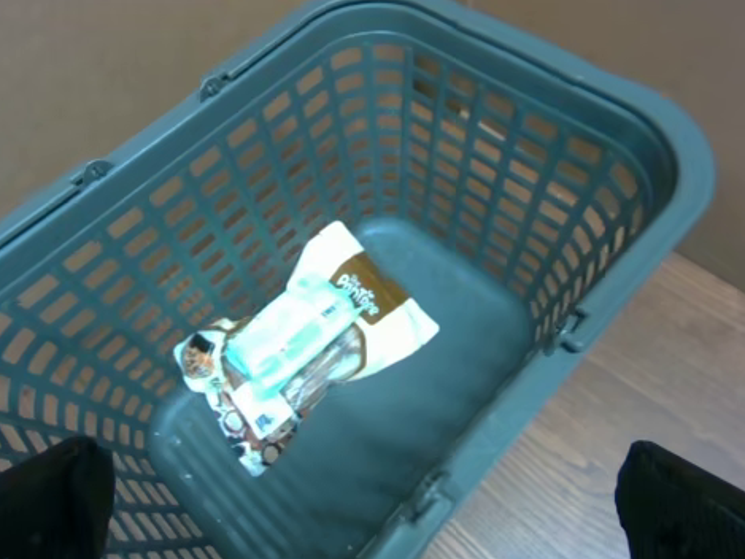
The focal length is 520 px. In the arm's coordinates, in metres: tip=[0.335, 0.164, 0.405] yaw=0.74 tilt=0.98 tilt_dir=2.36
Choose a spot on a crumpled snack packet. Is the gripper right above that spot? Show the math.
Crumpled snack packet: at (297, 340)
Spot straight below the gripper: (372, 530)
Offset right in the image ≈ -0.072 m
Offset up in the image ≈ 0.169 m
Image right, in the arm's axes = (cos(yaw), sin(yaw)) = (cos(0.74), sin(0.74)) = (0.738, 0.674)
Image up, in the arm's axes = (-sin(yaw), cos(yaw)) = (-0.674, 0.738)
Move = offset right × image right + offset up × image up = -0.072 × (0.738, 0.674) + 0.169 × (-0.674, 0.738) = (-0.167, 0.076) m
Goal = tip + move = (0.335, 0.164) + (-0.167, 0.076) = (0.168, 0.240) m
Length of the move = √((-0.167)² + 0.076²) = 0.183 m
Lined up (within 0.02 m)? 0.183 ≥ 0.02, so no
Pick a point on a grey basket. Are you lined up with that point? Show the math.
Grey basket: at (607, 142)
Spot straight below the gripper: (372, 530)
Offset right in the image ≈ 0.153 m
Offset up in the image ≈ 0.226 m
Image right, in the arm's axes = (cos(yaw), sin(yaw)) = (cos(0.74), sin(0.74)) = (0.738, 0.674)
Image up, in the arm's axes = (-sin(yaw), cos(yaw)) = (-0.674, 0.738)
Move = offset right × image right + offset up × image up = 0.153 × (0.738, 0.674) + 0.226 × (-0.674, 0.738) = (-0.039, 0.270) m
Goal = tip + move = (0.335, 0.164) + (-0.039, 0.270) = (0.296, 0.434) m
Length of the move = √((-0.039)² + 0.270²) = 0.273 m
Lined up (within 0.02 m)? 0.273 ≥ 0.02, so no
